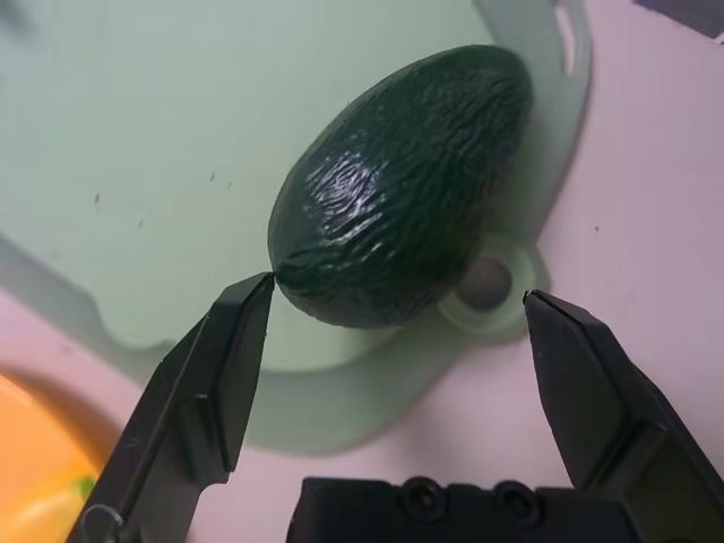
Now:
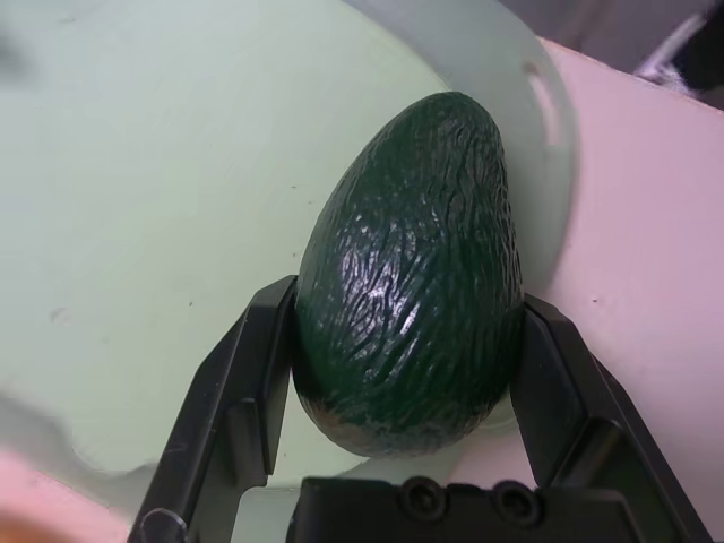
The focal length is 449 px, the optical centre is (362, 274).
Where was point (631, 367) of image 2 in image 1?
[616, 294]
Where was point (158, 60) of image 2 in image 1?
out of view
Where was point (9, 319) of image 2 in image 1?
[54, 200]
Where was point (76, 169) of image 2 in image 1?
[123, 64]
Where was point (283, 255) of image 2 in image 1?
hidden
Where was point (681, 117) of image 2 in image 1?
[698, 54]
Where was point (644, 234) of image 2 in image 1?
[645, 169]
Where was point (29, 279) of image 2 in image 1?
[74, 165]
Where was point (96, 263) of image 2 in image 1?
[135, 154]
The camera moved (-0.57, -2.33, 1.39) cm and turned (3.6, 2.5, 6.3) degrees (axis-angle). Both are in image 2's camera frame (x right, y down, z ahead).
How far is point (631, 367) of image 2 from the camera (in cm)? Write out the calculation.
Same point in image 1: (616, 294)
Lens distortion: small
Without the rotation = (616, 294) rotated by (-3.6, -2.5, -6.3) degrees = (594, 295)
Disparity in y = 295 - 367 = -72 px
Pixels from centre = 295 - 274 = 21 px
Depth = (focal length · move down - pixels from centre · move ahead) / disparity = (449 · (-2.33) - 21 · 1.39) / (-72) = (-1046.17 - 29.19) / (-72) = -1075.36 / (-72) = 14.9 cm
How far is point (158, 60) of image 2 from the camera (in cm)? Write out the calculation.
Same point in image 1: out of view, so can't triangulate
Estimated depth ≈ 16.2 cm
